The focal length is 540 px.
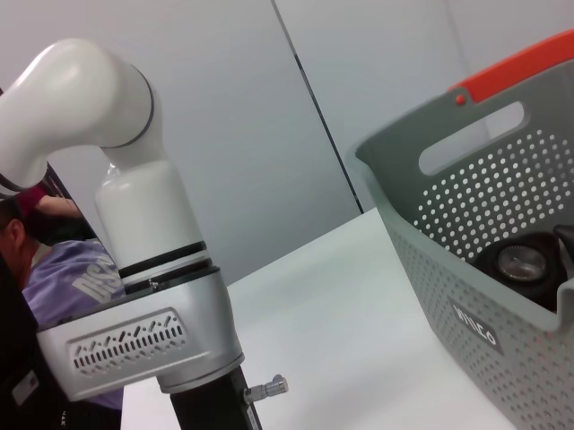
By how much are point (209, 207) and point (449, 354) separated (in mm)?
475

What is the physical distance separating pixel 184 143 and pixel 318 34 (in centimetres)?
25.0

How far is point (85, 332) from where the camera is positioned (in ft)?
1.07

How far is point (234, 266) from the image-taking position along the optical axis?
886mm

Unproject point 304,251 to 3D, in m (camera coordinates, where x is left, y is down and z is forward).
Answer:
(-0.018, 0.048, 0.789)

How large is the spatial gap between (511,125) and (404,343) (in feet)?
1.29

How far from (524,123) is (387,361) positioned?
26.1cm

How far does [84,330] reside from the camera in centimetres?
32.8

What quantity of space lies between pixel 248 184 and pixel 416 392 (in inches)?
18.28

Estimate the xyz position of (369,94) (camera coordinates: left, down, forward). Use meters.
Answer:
(-0.116, -0.187, 0.821)

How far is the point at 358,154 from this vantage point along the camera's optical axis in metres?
0.46

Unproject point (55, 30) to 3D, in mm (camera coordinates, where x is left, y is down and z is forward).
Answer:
(312, -248, 722)

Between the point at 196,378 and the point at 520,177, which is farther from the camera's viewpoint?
the point at 520,177

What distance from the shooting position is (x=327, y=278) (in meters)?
0.69

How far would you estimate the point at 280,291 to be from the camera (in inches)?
28.17

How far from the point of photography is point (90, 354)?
0.33m

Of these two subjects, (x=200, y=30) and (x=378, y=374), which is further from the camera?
(x=200, y=30)

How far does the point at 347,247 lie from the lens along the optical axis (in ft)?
2.42

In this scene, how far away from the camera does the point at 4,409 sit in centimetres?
81.3

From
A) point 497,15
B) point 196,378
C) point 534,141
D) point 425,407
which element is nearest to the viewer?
point 196,378

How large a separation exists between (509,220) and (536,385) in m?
0.27

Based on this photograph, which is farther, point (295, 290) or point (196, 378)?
point (295, 290)

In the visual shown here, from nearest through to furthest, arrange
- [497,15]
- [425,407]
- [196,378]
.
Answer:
[196,378] < [425,407] < [497,15]
